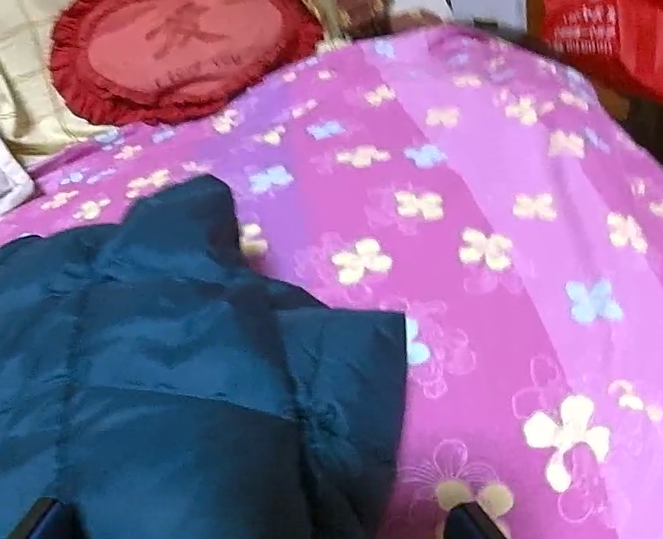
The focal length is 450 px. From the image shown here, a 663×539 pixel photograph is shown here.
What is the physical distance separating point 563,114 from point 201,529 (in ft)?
1.50

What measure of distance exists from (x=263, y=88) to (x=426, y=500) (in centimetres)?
60.0

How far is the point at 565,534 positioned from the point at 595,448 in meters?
0.05

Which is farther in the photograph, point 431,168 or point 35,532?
point 431,168

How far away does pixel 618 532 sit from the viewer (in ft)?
0.45

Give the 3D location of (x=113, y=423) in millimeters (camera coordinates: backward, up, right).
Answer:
(-112, -43, -62)

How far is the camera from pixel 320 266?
27.8cm

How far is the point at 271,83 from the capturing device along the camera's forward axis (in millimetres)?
627

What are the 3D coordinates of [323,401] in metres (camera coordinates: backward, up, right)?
(-0.137, -0.041, -0.002)

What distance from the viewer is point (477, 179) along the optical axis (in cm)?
34.5

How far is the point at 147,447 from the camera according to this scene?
0.10m

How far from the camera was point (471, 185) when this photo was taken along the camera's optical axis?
339mm

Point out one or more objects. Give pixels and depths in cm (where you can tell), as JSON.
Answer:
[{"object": "bed cover", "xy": [567, 314], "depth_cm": 23.2}, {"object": "red bag", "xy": [611, 15]}, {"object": "jacket", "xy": [55, 388], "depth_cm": 12.7}]

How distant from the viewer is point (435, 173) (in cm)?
35.7

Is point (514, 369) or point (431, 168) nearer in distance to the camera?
point (514, 369)

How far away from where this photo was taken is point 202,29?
24.93 inches

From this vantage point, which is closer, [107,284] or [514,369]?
[107,284]

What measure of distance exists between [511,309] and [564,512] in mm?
116
